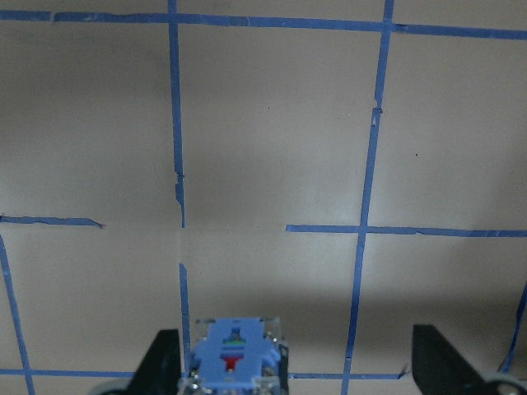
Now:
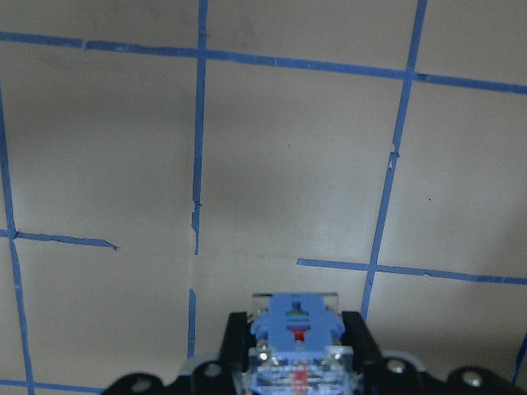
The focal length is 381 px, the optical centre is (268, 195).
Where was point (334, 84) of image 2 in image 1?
[310, 41]
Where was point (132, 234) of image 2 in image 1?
[116, 210]
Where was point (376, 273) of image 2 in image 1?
[367, 235]
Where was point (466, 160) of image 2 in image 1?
[450, 112]
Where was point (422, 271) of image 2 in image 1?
[414, 230]
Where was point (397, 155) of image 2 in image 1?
[380, 111]
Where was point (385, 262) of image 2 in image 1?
[376, 223]
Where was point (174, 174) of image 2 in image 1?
[155, 146]
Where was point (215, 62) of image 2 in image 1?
[187, 27]
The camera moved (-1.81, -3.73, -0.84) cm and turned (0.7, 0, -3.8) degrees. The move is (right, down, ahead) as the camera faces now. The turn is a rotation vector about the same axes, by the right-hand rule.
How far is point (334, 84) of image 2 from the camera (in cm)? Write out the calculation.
Same point in image 1: (310, 41)
Lens distortion: small
Corrected for the turn = (310, 41) rotated by (-0.7, 0, 3.8) degrees = (320, 49)
Shift in y = 49 − 84 = -35 px
Pixels from centre = 49 − 195 = -146 px
Depth = (focal length × move down − pixels from centre × move ahead) ÷ shift = (381 × (-3.73) − (-146) × (-0.84)) ÷ (-35) = (-1421.13 − 122.64) ÷ (-35) = -1543.77 ÷ (-35) = 44.1 cm
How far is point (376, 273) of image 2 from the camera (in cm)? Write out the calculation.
Same point in image 1: (367, 235)
Lens distortion: small
Corrected for the turn = (367, 235) rotated by (-0.7, 0, 3.8) degrees = (364, 246)
Shift in y = 246 − 273 = -27 px
Pixels from centre = 246 − 195 = 51 px
Depth = (focal length × move down − pixels from centre × move ahead) ÷ shift = (381 × (-3.73) − 51 × (-0.84)) ÷ (-27) = (-1421.13 − (-42.84)) ÷ (-27) = -1378.29 ÷ (-27) = 51.0 cm
